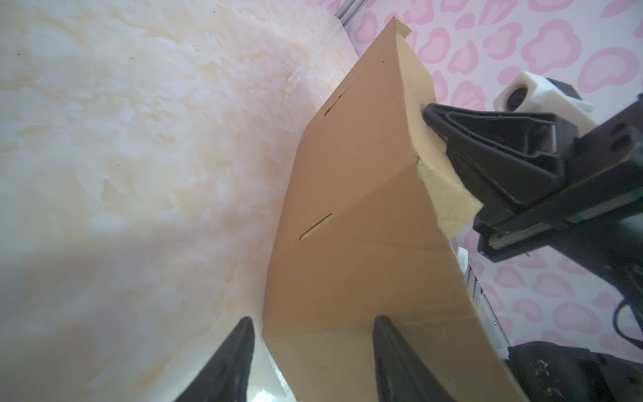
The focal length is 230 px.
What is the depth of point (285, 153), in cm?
26.9
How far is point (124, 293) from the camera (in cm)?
13.0
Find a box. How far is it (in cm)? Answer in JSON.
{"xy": [347, 208], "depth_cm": 12.7}
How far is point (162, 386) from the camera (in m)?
0.127
